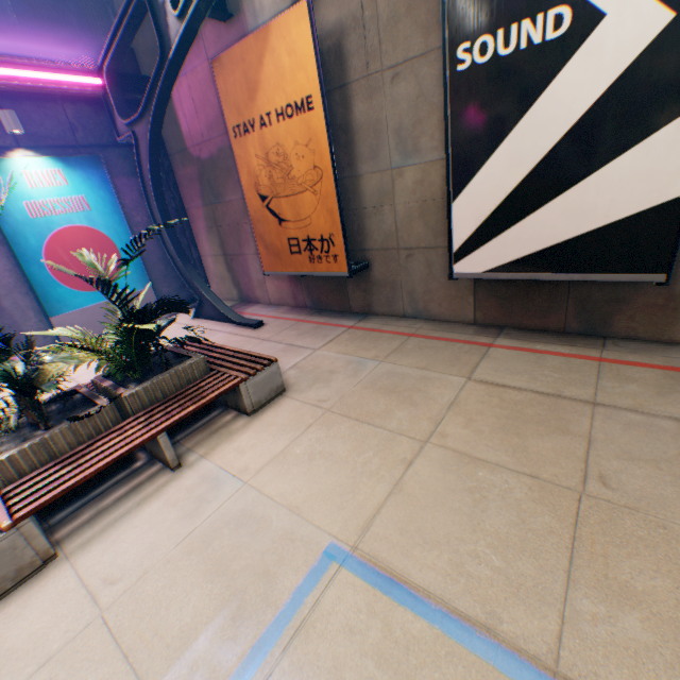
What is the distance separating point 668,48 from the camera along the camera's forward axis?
11.1 ft

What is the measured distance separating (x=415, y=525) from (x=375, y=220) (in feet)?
18.9

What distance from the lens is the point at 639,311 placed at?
16.6 feet

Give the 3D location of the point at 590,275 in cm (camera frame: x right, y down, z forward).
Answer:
(334, -86, 454)

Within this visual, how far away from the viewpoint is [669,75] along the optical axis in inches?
136

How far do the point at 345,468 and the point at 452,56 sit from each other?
536 cm

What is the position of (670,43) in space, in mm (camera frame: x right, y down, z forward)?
(3268, -2932, 3357)

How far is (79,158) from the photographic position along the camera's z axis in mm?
8484

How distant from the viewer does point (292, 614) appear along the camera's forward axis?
2.55 meters

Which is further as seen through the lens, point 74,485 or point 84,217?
point 84,217

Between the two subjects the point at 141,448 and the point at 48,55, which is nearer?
the point at 141,448

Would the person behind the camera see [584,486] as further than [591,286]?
No

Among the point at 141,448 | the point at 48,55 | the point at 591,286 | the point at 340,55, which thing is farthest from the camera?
the point at 48,55

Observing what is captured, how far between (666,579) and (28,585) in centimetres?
523

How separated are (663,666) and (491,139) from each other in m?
5.27

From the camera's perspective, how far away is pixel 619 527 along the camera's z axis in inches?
108

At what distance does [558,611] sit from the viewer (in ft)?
7.58

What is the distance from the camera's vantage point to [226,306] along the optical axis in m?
9.28

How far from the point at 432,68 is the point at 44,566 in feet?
26.3

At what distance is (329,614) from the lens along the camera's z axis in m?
2.51

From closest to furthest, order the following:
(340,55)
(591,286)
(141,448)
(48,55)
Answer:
(141,448)
(591,286)
(340,55)
(48,55)

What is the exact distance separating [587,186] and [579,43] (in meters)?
1.50

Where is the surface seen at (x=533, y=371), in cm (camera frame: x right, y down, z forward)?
(280, 45, 492)
